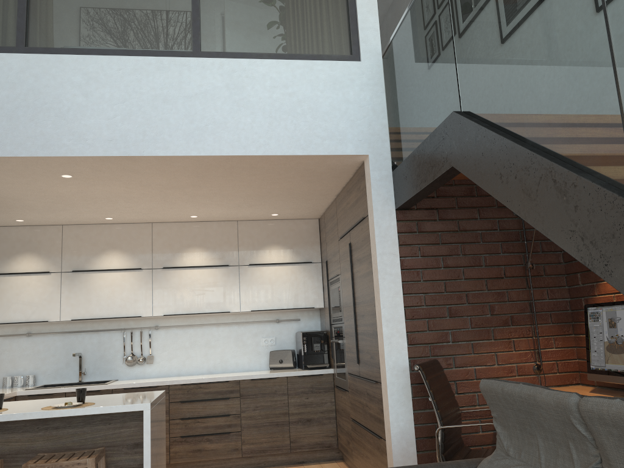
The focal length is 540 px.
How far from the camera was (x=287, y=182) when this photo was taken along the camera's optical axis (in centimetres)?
433

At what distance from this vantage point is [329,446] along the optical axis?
5.10m

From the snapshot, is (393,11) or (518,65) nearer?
(518,65)

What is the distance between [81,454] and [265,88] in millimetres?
2568

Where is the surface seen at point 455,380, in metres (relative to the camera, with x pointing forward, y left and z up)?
(3.55, -0.94, -0.96)

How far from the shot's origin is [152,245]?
5456 millimetres

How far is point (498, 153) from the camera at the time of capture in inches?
90.6

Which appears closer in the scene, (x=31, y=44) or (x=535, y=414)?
(x=535, y=414)

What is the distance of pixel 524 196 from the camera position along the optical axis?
6.92 ft

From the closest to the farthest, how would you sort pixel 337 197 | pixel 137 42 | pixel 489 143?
pixel 489 143 → pixel 137 42 → pixel 337 197

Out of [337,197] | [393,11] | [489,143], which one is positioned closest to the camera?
[489,143]

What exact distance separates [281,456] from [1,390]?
265cm

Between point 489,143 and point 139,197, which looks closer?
point 489,143

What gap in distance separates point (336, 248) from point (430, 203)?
1.35 meters

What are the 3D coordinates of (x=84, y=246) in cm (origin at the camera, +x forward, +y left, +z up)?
(535, 225, -12)

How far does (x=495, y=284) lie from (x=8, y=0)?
3810mm

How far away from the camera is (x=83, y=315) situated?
5.23 metres

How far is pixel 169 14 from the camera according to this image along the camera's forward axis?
377cm

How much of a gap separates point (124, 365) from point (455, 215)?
3698 millimetres

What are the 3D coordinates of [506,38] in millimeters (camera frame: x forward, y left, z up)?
(2300, -826, 834)

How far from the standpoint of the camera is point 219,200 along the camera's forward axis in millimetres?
4781

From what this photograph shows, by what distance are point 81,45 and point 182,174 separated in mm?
1076

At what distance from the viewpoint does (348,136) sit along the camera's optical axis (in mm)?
3755
